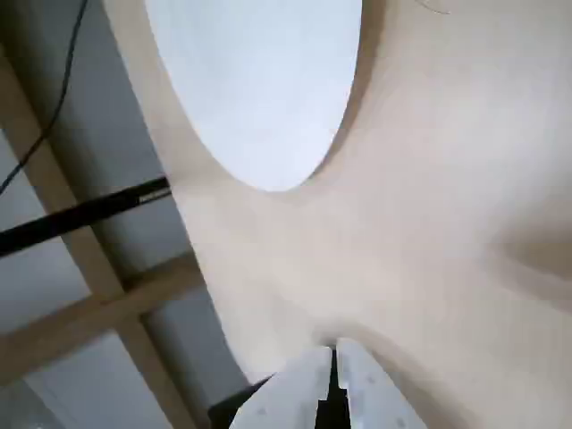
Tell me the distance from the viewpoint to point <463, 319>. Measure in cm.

11.1 centimetres

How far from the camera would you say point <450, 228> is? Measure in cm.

10.0 centimetres

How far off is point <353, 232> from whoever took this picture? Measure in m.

0.137 metres

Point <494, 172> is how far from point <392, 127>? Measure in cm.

3.2 centimetres

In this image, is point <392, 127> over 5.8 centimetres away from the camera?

yes

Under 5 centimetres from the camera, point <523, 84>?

no

